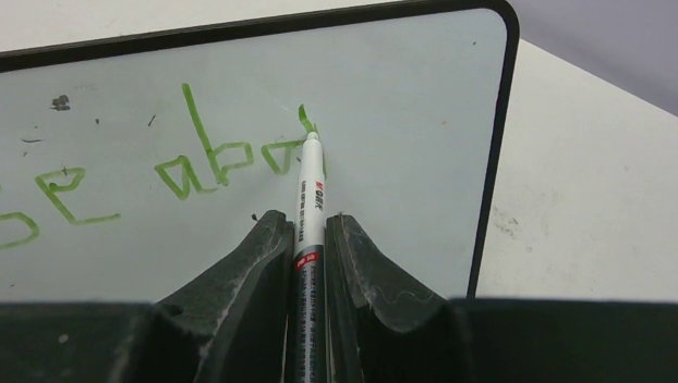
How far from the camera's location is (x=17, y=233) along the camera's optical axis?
178mm

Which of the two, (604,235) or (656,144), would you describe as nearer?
(604,235)

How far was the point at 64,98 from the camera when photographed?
0.156m

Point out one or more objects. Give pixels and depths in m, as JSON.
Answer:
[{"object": "marker", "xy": [310, 193], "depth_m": 0.154}]

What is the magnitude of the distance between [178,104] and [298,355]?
10.8 cm

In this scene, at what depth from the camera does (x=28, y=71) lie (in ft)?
0.485

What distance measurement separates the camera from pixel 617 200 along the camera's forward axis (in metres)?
0.396

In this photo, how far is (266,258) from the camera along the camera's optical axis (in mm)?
101

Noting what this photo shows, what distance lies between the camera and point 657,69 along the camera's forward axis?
46.0 centimetres

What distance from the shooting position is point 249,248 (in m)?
0.106

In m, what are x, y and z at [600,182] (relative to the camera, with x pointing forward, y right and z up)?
(0.403, 0.218, 0.008)

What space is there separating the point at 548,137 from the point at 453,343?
0.430 m

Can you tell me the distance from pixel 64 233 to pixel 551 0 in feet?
1.563

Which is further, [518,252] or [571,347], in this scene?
[518,252]

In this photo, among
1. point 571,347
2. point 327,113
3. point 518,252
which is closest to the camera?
point 571,347

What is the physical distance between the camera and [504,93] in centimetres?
20.1

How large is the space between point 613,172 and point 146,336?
1.480 ft

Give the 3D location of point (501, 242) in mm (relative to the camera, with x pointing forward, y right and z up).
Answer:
(366, 123, -38)
